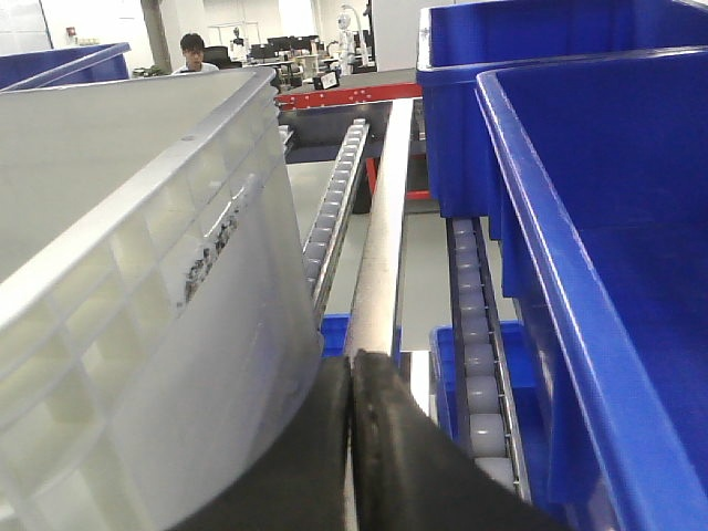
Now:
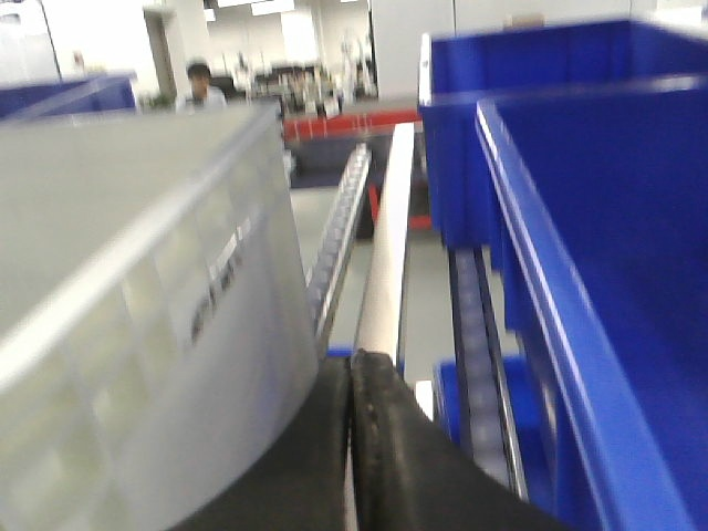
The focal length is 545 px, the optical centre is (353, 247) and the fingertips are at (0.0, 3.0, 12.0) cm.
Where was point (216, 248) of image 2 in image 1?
[210, 211]
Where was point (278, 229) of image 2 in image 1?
[273, 196]
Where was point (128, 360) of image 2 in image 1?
[120, 316]
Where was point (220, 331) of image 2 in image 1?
[215, 291]
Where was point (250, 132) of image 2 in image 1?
[244, 94]
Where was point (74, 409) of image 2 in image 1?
[64, 363]
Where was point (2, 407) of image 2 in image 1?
out of view
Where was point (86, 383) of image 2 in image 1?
[76, 337]
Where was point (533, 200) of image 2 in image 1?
[534, 167]
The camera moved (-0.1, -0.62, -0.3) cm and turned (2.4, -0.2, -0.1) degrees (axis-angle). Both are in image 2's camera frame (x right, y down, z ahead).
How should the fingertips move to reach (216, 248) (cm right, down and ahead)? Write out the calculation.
Same point in image 1: (210, 211)
Lens distortion: small
With the camera's turn undone = (210, 211) rotated by (-2.4, 0.2, 0.1) degrees = (212, 234)
Shift in y = 234 - 248 = -14 px
Pixels from centre = 234 - 247 = -13 px
Depth = (focal length * move down - pixels from centre * move ahead) / shift = (545 * (-0.62) - (-13) * (-0.3)) / (-14) = (-337.9 - 3.9) / (-14) = -341.8 / (-14) = 24.4 cm
Right of the camera = (x - centre x) * depth / focal length = (216 - 353) * 24.4 / 545 = -6.1 cm
Down from the camera = (y - centre y) * depth / focal length = (248 - 247) * 24.4 / 545 = 0.0 cm
From the fingertips = (right, down, depth) - fingertips = (-6.1, 0.0, 24.4) - (0.0, 3.0, 12.0) = (-6.1, -3.0, 12.4) cm
If I closed now, would that point be between the fingertips? no
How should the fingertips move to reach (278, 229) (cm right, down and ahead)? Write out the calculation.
Same point in image 1: (273, 196)
Lens distortion: small
With the camera's turn undone = (273, 196) rotated by (-2.4, 0.2, 0.1) degrees = (275, 219)
Shift in y = 219 - 229 = -10 px
Pixels from centre = 219 - 247 = -28 px
Depth = (focal length * move down - pixels from centre * move ahead) / shift = (545 * (-0.62) - (-28) * (-0.3)) / (-10) = (-337.9 - 8.4) / (-10) = -346.3 / (-10) = 34.6 cm
Right of the camera = (x - centre x) * depth / focal length = (278 - 353) * 34.6 / 545 = -4.8 cm
Down from the camera = (y - centre y) * depth / focal length = (229 - 247) * 34.6 / 545 = -1.1 cm
From the fingertips = (right, down, depth) - fingertips = (-4.8, -1.1, 34.6) - (0.0, 3.0, 12.0) = (-4.8, -4.1, 22.6) cm
If I closed now, would that point be between the fingertips? no
